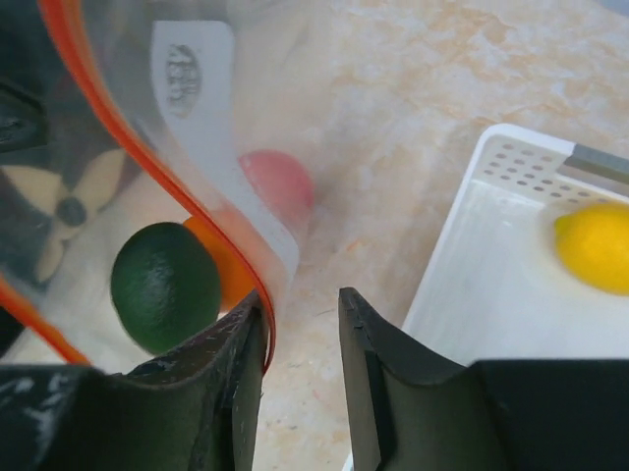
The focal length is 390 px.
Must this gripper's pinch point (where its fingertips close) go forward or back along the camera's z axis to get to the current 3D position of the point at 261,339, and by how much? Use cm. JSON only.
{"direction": "back", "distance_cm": 4.5}

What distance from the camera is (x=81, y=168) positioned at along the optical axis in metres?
0.39

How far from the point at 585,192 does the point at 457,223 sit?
103mm

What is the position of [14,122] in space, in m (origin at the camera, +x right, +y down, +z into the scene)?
(-0.094, -0.037, 0.120)

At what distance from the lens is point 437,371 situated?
6.9cm

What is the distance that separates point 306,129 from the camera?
404 mm

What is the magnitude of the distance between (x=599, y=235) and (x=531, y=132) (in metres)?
0.09

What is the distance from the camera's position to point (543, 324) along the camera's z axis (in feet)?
1.09

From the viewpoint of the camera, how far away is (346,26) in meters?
0.42

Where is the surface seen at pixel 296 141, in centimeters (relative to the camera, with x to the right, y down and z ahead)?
(-1.9, -10.1, 40.2)

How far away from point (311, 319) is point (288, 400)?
76 millimetres

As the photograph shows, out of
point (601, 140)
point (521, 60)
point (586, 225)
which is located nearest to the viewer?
point (586, 225)

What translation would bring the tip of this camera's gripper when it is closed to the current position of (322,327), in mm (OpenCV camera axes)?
(12, 63, 212)

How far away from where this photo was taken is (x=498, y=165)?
12.84 inches

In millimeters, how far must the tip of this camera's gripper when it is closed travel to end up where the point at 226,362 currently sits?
75

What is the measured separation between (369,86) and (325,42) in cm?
7.4

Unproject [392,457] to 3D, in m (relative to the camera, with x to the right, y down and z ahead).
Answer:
(0.013, 0.036, 0.063)

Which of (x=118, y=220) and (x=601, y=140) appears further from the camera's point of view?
(x=118, y=220)

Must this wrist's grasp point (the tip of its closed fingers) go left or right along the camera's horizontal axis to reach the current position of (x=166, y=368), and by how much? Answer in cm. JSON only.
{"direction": "left", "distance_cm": 2.4}

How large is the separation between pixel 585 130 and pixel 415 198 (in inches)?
6.84

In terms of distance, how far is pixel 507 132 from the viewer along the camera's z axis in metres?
0.29

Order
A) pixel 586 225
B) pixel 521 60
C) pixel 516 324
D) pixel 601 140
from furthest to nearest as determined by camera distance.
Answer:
pixel 521 60
pixel 601 140
pixel 516 324
pixel 586 225

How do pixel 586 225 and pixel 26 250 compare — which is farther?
pixel 26 250

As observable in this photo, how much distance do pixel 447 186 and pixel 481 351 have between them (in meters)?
0.15

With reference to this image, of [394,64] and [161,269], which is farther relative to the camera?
[394,64]

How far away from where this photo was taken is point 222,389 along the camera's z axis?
2.27 inches

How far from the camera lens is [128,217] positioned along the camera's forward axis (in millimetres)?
412
